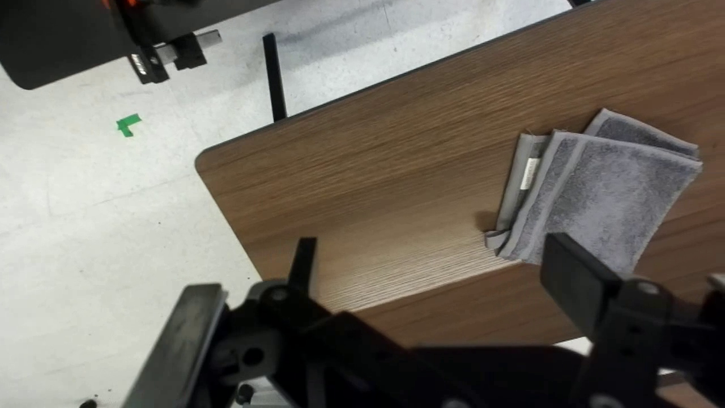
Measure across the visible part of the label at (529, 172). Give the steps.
True size ≈ 4.0 cm
Endpoints: (524, 189), (534, 158)
Size in pixels = √((534 − 524)² + (189 − 158)²) = 33 px
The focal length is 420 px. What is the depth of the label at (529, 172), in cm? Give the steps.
Distance from the camera = focal length × true size / size in pixels = 420 × 4.0 / 33 = 50.9 cm
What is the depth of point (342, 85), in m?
1.21
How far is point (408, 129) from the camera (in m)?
0.48
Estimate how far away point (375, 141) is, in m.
0.49
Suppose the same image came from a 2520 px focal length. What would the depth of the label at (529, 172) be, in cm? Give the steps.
Distance from the camera = focal length × true size / size in pixels = 2520 × 4.0 / 33 = 305.5 cm
